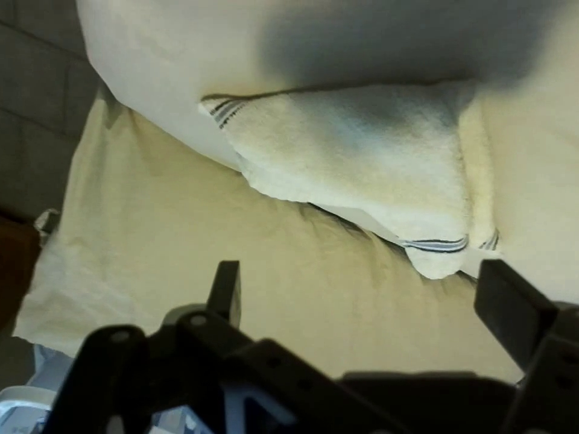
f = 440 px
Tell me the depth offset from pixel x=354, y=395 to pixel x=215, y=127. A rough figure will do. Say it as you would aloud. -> Thirty-three centimetres
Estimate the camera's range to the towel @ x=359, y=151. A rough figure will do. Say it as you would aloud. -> Thirty-six centimetres
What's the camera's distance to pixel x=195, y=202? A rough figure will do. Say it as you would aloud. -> Forty-nine centimetres
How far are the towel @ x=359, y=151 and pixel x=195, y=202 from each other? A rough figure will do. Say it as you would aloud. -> Twenty-one centimetres
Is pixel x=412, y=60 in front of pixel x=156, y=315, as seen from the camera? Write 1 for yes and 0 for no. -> 1
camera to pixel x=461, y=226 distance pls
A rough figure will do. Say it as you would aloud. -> Thirty-seven centimetres
